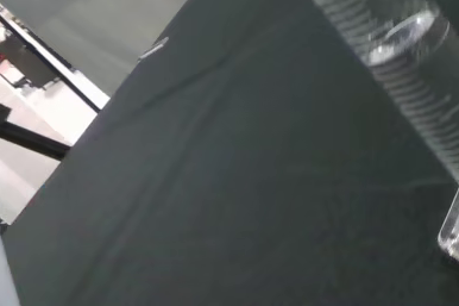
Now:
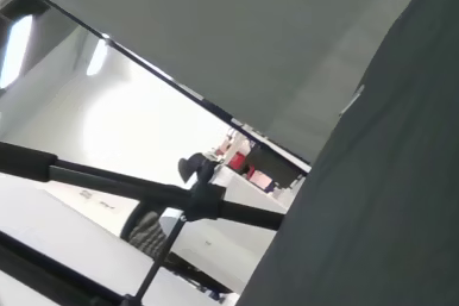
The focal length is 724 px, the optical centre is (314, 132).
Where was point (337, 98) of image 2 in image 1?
[120, 16]
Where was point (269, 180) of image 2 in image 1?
[20, 75]
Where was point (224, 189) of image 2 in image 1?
[7, 110]
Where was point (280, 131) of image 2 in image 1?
[50, 35]
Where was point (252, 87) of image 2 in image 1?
out of view
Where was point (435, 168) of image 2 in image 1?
[239, 163]
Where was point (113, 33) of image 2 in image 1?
out of view
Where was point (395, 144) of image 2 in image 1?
[200, 122]
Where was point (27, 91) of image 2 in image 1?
out of view
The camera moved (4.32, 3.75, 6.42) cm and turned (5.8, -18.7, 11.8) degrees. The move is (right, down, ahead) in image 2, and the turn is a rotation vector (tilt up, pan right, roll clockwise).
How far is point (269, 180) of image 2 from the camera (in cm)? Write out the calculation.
Same point in image 1: (20, 75)
Lens distortion: small
Without the rotation = (20, 75) rotated by (-5.8, 18.7, -11.8) degrees = (272, 184)
Parallax in y = 184 - 180 = 4 px, too small to triangulate
Estimated depth ≈ 638.4 cm
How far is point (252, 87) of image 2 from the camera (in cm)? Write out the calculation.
Same point in image 1: out of view, so can't triangulate
Estimated depth ≈ 224.4 cm
